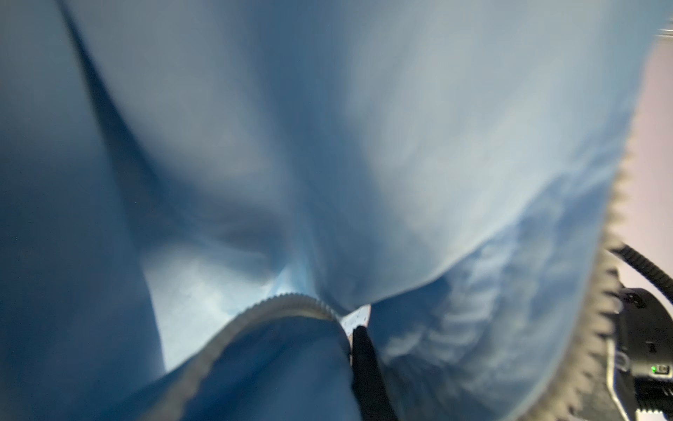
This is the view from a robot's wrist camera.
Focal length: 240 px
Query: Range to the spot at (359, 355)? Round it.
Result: Depth: 0.08m.
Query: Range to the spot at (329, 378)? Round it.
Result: Depth: 0.07m.
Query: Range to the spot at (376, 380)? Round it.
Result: Depth: 0.07m.
